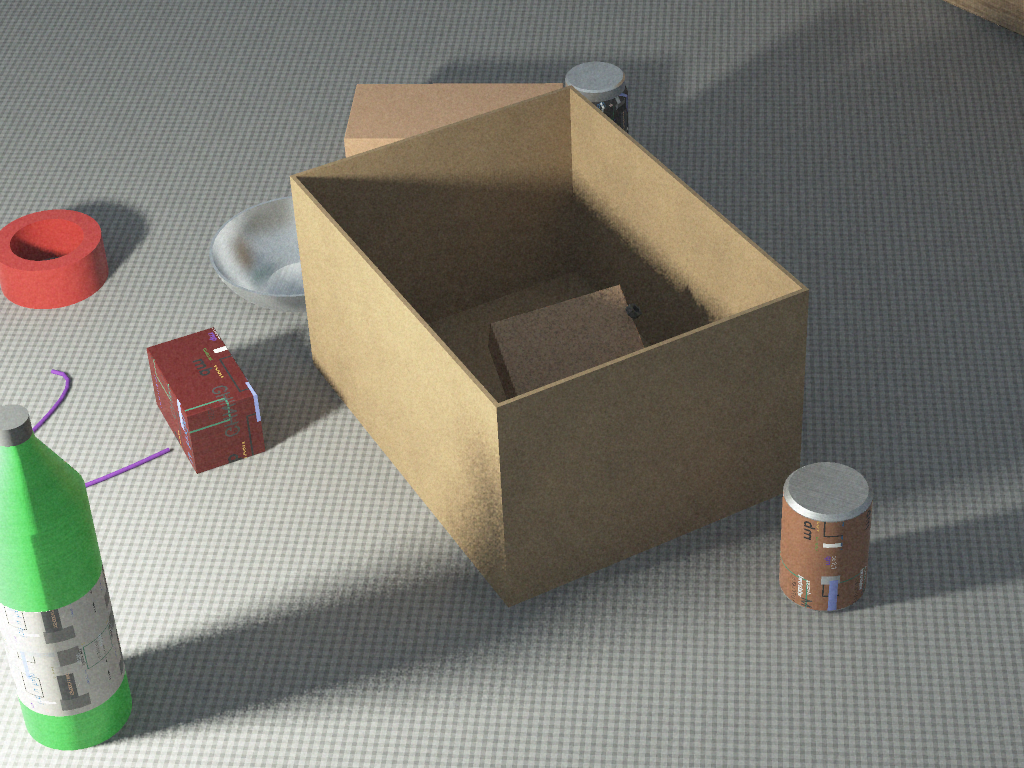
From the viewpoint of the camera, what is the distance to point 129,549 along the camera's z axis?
6.351 ft

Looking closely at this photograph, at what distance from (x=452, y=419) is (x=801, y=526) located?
303 millimetres

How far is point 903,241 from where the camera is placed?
7.411 ft

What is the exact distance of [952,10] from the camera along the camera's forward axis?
2.64m

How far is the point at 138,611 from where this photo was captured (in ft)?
6.14

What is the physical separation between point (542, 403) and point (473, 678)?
0.786 ft

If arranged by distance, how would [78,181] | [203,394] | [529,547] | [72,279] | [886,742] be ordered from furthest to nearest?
1. [78,181]
2. [72,279]
3. [203,394]
4. [529,547]
5. [886,742]

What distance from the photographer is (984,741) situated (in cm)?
171.6

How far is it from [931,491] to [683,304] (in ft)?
0.95

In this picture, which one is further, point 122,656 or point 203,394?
point 203,394

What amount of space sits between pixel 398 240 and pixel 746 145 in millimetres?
504

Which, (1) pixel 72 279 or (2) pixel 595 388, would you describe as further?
(1) pixel 72 279

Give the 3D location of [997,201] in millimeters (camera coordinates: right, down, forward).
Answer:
(517, -194, 2310)

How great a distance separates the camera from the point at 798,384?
1.89 metres

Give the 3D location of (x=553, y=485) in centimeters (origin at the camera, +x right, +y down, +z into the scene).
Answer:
(3.4, 8.4, 180.2)

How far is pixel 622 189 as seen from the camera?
2074 millimetres

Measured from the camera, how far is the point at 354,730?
1.75m
